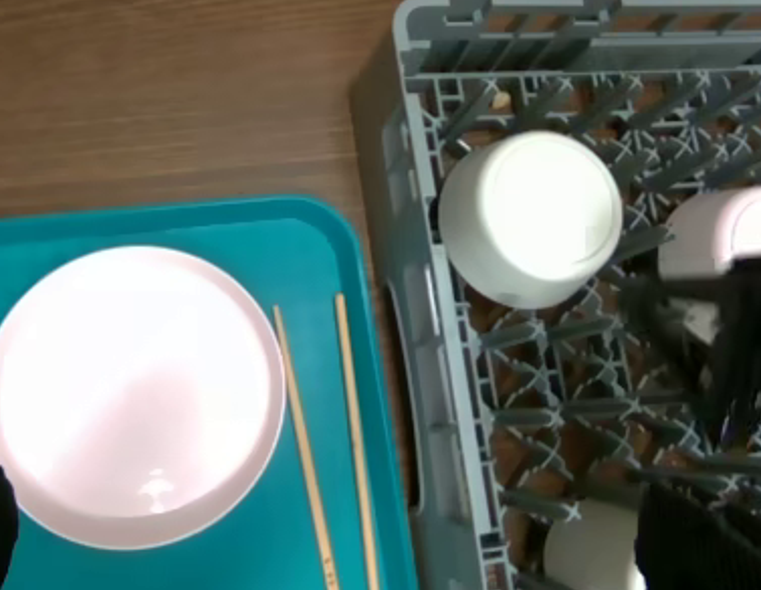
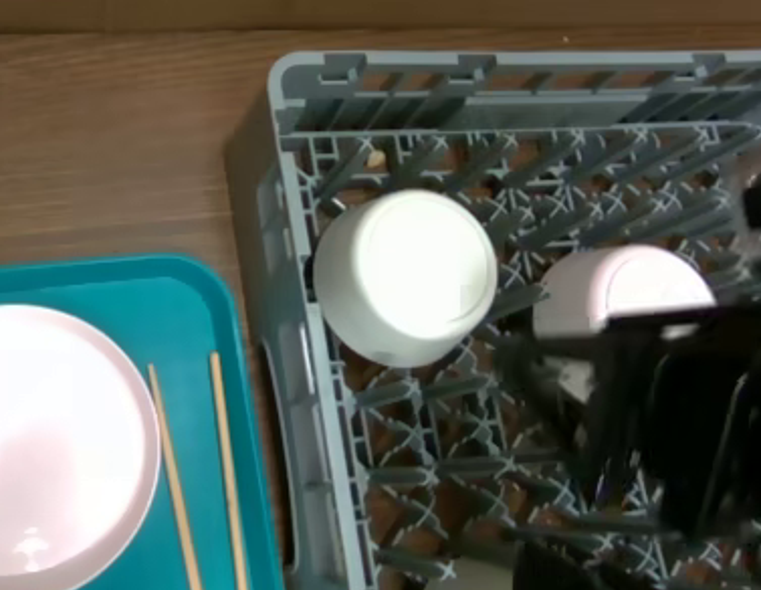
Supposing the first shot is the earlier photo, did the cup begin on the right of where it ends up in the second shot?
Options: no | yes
yes
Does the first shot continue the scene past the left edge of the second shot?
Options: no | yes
yes
